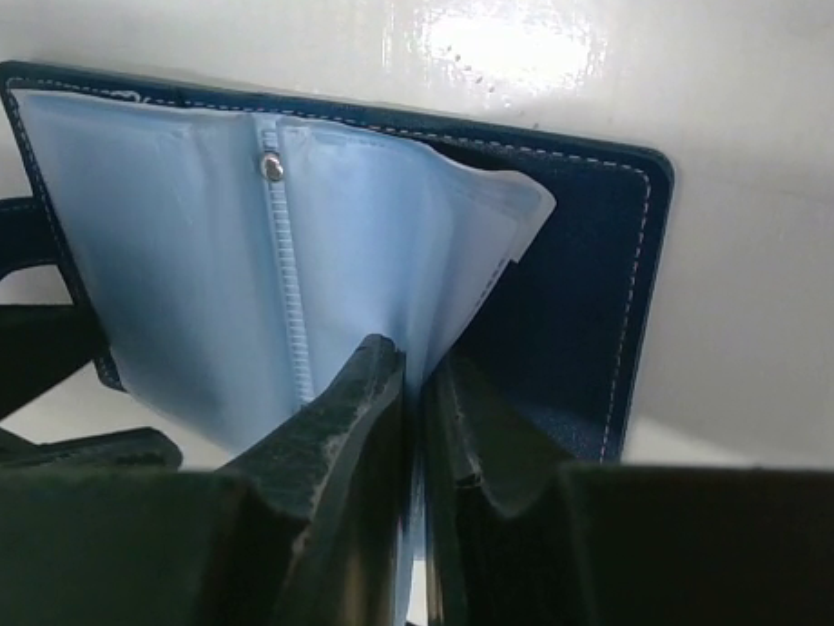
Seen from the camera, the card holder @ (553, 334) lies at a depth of 14.0cm.
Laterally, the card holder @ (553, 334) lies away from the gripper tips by 2.7cm to the right.
